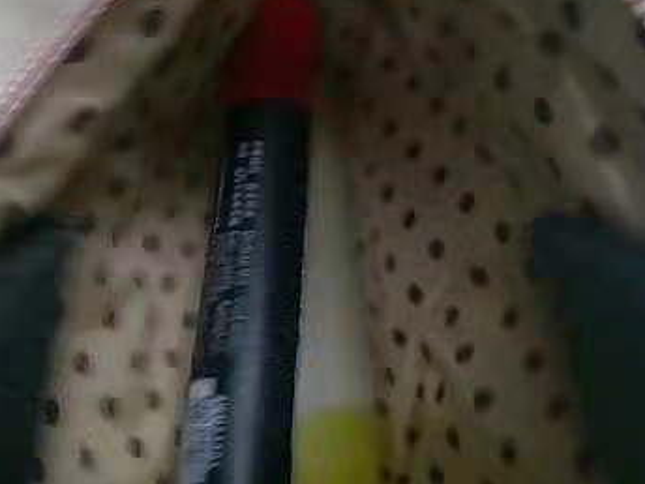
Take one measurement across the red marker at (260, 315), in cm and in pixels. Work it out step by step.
True size ≈ 1.7 cm
Edge pixels: (200, 312), (299, 318)
Size in pixels = √((299 − 200)² + (318 − 312)²) = 99 px
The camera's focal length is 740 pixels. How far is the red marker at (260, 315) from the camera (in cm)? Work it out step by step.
Depth = focal length × true size ÷ size in pixels = 740 × 1.7 ÷ 99 = 12.7 cm
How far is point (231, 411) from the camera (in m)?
0.12
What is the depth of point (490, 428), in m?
0.12
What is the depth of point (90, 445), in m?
0.12
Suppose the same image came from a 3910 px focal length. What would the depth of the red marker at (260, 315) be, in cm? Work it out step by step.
Depth = focal length × true size ÷ size in pixels = 3910 × 1.7 ÷ 99 = 67.1 cm
